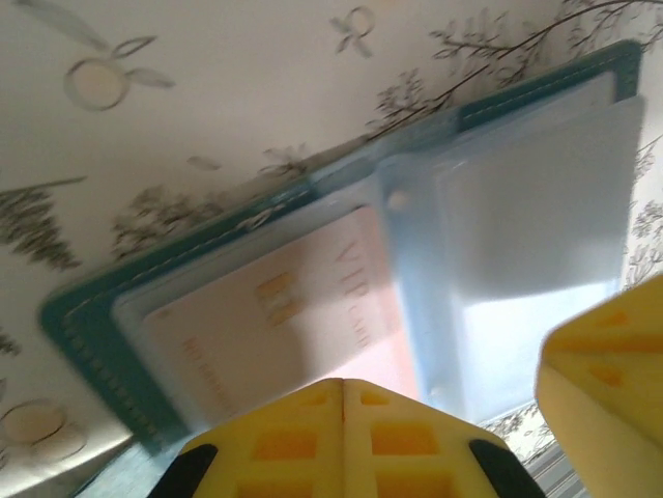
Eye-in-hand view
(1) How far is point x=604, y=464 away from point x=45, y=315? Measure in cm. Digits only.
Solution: 10.2
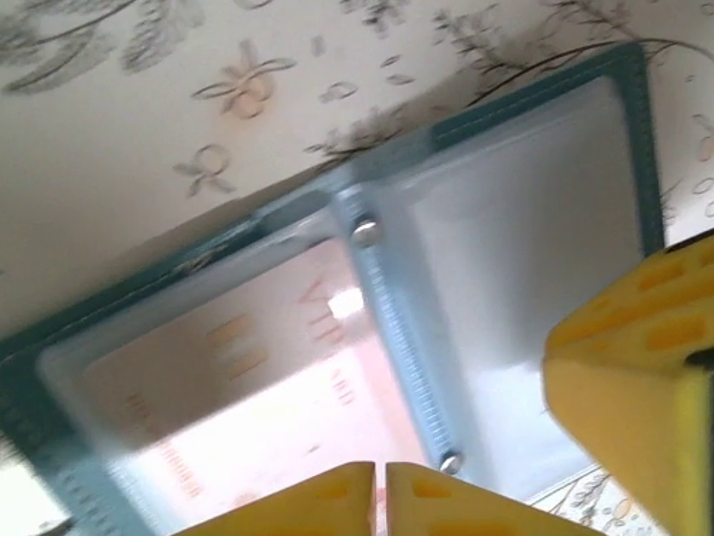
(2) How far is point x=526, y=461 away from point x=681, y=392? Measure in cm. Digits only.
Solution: 9.2
